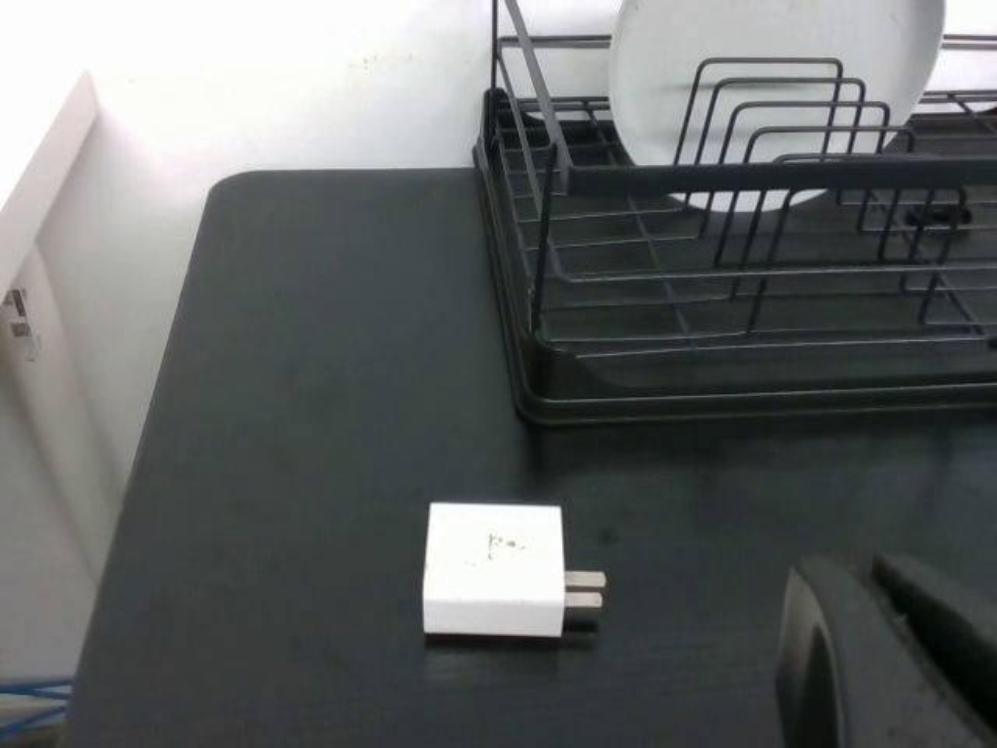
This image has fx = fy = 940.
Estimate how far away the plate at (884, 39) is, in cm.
56.2
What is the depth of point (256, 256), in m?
0.61
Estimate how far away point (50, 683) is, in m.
1.06
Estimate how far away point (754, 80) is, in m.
0.57
